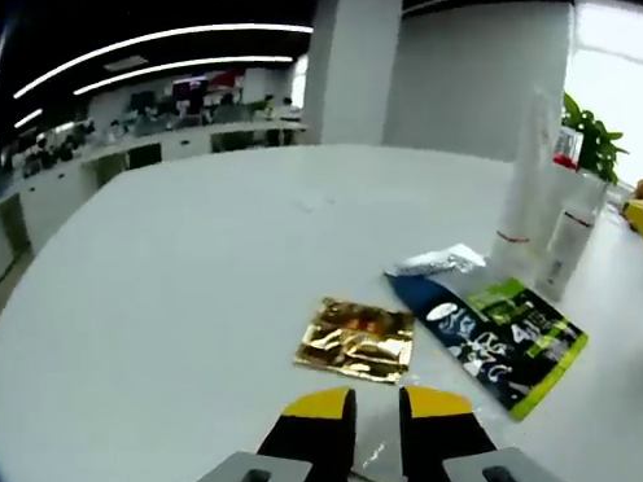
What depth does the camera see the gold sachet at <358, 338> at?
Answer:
Around 156 millimeters.
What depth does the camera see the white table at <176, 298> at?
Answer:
Around 187 millimeters.
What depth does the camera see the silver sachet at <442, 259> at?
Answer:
Around 232 millimeters.
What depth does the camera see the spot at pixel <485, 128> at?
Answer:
Around 2128 millimeters.
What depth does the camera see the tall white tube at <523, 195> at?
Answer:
Around 199 millimeters.
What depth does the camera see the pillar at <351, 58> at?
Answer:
Around 2264 millimeters.
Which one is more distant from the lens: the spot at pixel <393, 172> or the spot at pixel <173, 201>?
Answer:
The spot at pixel <393, 172>.
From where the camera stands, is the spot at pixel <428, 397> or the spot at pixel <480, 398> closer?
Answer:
The spot at pixel <428, 397>.
